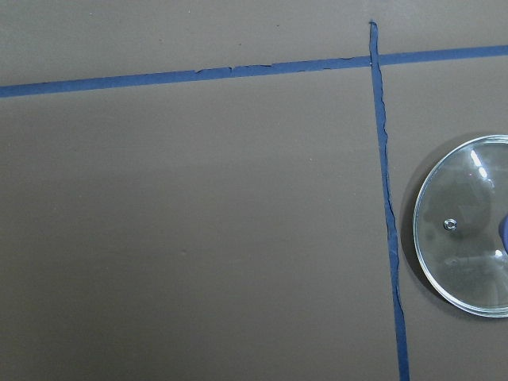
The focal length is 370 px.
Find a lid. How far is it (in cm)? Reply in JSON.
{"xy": [461, 209], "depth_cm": 34.7}
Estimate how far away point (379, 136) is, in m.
0.35
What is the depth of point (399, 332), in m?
0.35
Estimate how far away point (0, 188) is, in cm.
32.7
